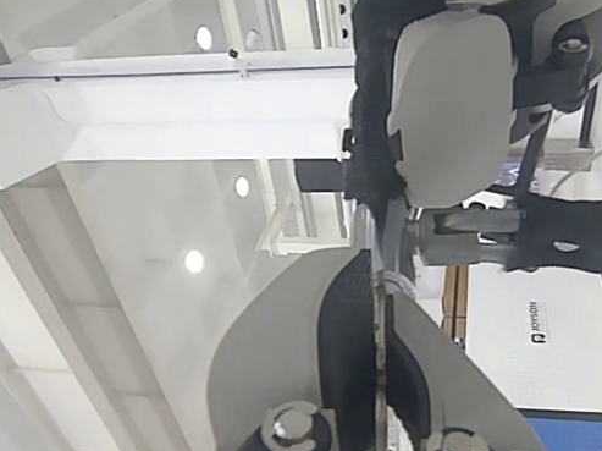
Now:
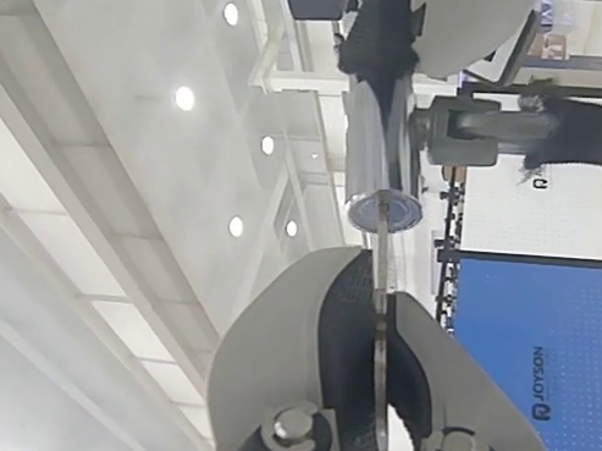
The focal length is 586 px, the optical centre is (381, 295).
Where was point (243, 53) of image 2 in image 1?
[252, 221]
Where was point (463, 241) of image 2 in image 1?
hidden
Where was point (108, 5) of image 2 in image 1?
[128, 178]
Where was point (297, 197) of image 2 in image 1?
hidden
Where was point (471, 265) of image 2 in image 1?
hidden
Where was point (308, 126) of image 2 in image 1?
hidden
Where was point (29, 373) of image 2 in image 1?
out of view
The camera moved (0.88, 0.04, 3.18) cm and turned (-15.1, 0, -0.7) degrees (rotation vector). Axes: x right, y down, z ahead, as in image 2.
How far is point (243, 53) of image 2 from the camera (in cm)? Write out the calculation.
Match in image 1: (252, 221)
Lens distortion: small
With the camera's turn undone = (252, 221) rotated by (15.1, 0, 0.7) degrees = (245, 53)
Parallax in x = 245 - 243 = 2 px, too small to triangulate
Estimated depth ≈ 598.3 cm
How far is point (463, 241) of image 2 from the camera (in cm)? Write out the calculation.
Match in image 1: hidden, so can't triangulate
Estimated depth ≈ 319.2 cm
